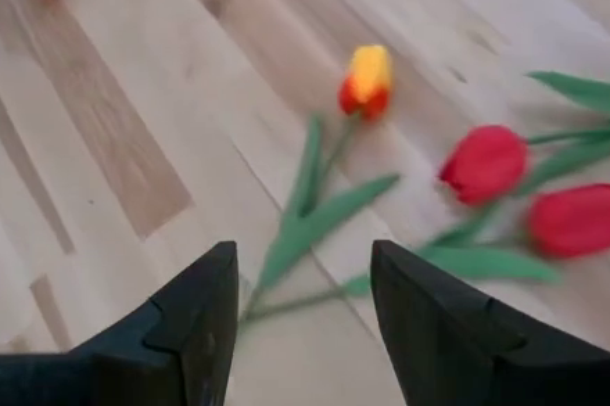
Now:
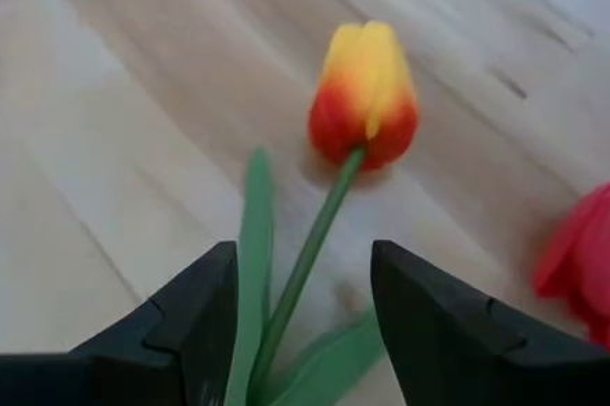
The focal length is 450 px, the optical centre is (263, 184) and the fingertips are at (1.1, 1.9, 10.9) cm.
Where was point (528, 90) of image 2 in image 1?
[467, 78]
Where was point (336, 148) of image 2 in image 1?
[350, 109]
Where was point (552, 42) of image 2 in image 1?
[486, 49]
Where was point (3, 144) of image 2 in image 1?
[197, 106]
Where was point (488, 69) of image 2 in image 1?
[445, 66]
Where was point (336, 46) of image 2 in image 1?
[352, 59]
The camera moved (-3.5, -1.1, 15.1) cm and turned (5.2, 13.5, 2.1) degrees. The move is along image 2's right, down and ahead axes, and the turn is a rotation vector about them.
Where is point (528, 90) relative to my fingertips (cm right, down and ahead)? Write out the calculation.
Same point in image 1: (467, 78)
Lens distortion: small
With the camera's turn undone = (467, 78) rotated by (-5.2, -13.5, -2.1) degrees = (344, 122)
Parallax in x = 344 - 528 = -184 px
Pixels from centre = 344 - 263 = 81 px
Depth = (focal length × move right - pixels from centre × move ahead) / parallax = (450 × (-3.5) - 81 × 15.1) / (-184) = (-1575 - 1223.1) / (-184) = -2798.1 / (-184) = 15.2 cm
Right of the camera = (x - centre x) × depth / focal length = (528 - 263) × 15.2 / 450 = 9.0 cm
Down from the camera = (y - centre y) × depth / focal length = (90 - 184) × 15.2 / 450 = -3.2 cm
From the fingertips = (right, down, depth) - fingertips = (9.0, -3.2, 15.2) - (1.1, 1.9, 10.9) = (7.9, -5.1, 4.3) cm
Would the fingertips close on that exact spot? no
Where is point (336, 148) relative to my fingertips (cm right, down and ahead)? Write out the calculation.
Same point in image 1: (350, 109)
Lens distortion: small
With the camera's turn undone = (350, 109) rotated by (-5.2, -13.5, -2.1) degrees = (241, 150)
Parallax in x = 241 - 336 = -95 px
Pixels from centre = 241 - 263 = -22 px
Depth = (focal length × move right - pixels from centre × move ahead) / parallax = (450 × (-3.5) - (-22) × 15.1) / (-95) = (-1575 - (-332.2)) / (-95) = -1242.8 / (-95) = 13.1 cm
Right of the camera = (x - centre x) × depth / focal length = (336 - 263) × 13.1 / 450 = 2.1 cm
Down from the camera = (y - centre y) × depth / focal length = (148 - 184) × 13.1 / 450 = -1.0 cm
From the fingertips = (right, down, depth) - fingertips = (2.1, -1.0, 13.1) - (1.1, 1.9, 10.9) = (1.0, -2.9, 2.2) cm
Would the fingertips close on that exact spot? no
